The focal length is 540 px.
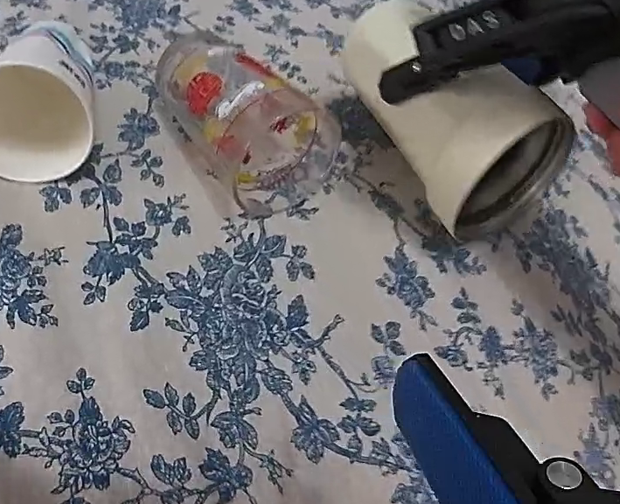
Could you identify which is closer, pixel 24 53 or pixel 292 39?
pixel 24 53

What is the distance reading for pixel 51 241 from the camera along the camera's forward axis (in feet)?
0.761

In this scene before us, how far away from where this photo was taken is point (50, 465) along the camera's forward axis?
168mm

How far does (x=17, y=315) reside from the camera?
0.657 ft

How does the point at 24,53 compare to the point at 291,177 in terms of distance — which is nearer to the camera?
the point at 24,53

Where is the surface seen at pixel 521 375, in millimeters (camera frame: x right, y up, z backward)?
(113, -64, -261)

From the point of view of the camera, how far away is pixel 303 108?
254 millimetres

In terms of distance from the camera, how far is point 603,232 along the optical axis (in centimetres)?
37.4

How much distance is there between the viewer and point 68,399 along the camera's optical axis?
187 millimetres

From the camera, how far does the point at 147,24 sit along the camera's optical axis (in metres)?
0.392

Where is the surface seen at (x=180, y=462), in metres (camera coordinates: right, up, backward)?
(-0.045, -0.079, -0.185)

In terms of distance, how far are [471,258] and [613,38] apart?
15.9cm

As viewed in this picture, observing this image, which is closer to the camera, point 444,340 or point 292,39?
point 444,340

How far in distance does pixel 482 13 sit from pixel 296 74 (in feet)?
0.710

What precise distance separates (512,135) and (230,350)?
0.512 ft

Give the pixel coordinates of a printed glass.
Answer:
(250, 125)

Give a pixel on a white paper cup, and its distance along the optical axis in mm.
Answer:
(27, 116), 230 mm

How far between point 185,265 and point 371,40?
6.62 inches

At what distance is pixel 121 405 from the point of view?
0.194 metres
